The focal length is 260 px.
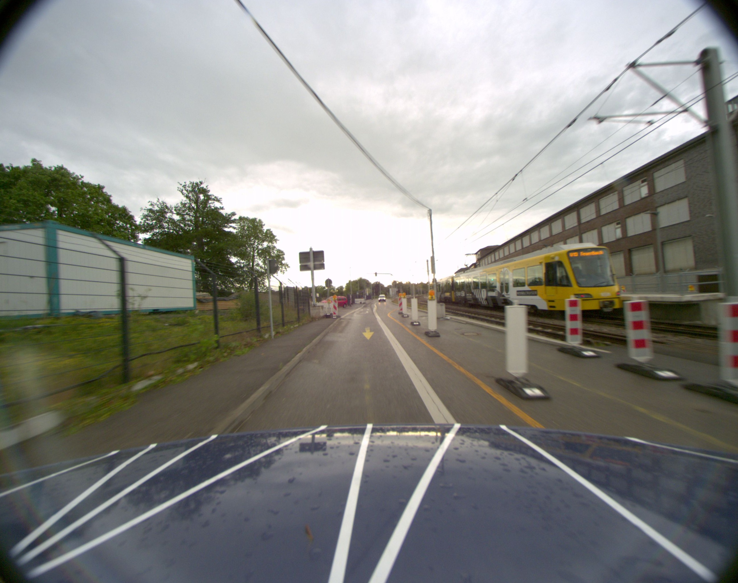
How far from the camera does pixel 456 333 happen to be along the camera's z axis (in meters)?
10.2

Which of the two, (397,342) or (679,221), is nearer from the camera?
(397,342)

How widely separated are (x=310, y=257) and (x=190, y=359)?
1406cm

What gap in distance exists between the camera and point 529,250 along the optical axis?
62196 mm

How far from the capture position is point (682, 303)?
10.1 metres

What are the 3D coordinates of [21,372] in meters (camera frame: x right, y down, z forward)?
(-5.49, 1.22, 4.08)

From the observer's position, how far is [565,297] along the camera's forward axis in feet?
41.1

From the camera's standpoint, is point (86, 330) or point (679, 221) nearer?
point (86, 330)

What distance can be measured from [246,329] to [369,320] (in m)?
8.74

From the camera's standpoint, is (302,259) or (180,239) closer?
(302,259)

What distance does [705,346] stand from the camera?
688cm

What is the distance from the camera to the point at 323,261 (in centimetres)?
1941

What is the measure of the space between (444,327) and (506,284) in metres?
9.17

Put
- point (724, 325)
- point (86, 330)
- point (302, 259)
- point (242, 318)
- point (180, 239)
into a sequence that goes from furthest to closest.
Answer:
point (180, 239), point (302, 259), point (242, 318), point (86, 330), point (724, 325)

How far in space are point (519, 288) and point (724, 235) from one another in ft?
33.4

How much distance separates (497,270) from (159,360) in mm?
20051

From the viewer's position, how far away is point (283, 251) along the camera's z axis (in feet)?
204

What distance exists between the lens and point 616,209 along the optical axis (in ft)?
123

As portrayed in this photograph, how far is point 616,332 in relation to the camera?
962cm

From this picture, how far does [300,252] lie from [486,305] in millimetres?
15817

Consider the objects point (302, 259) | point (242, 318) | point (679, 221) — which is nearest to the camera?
point (242, 318)

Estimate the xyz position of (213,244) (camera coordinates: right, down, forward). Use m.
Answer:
(-31.22, -9.97, 51.50)

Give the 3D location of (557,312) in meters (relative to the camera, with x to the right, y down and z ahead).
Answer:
(10.53, 1.03, 14.56)
